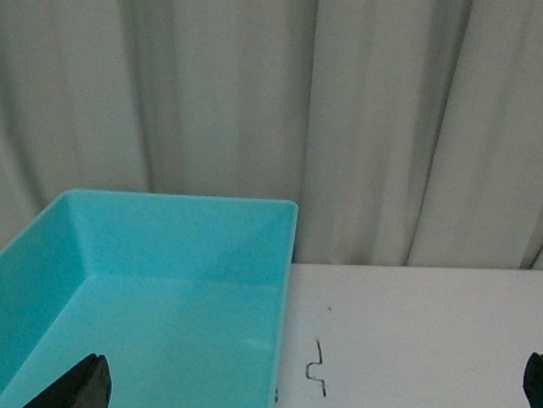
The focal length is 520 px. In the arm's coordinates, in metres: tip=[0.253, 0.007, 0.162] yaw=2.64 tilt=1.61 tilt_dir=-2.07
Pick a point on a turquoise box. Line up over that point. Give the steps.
Turquoise box: pixel (174, 346)
Spot straight below the gripper: below the picture
Error right in the picture ≈ -0.085 m
Error up in the picture ≈ 0.305 m
Picture right, in the arm's axes = (cos(yaw), sin(yaw)) = (cos(2.64), sin(2.64)) = (-0.877, 0.481)
Picture up, in the arm's axes = (-sin(yaw), cos(yaw)) = (-0.481, -0.877)
Move = error right × picture right + error up × picture up = -0.085 × (-0.877, 0.481) + 0.305 × (-0.481, -0.877) = (-0.072, -0.308) m
Target = tip + move = (0.253, 0.007) + (-0.072, -0.308) = (0.181, -0.301) m
Distance to move = √((-0.072)² + (-0.308)²) = 0.316 m
Lined up to begin with (within 0.02 m)? 0.316 ≥ 0.02, so no
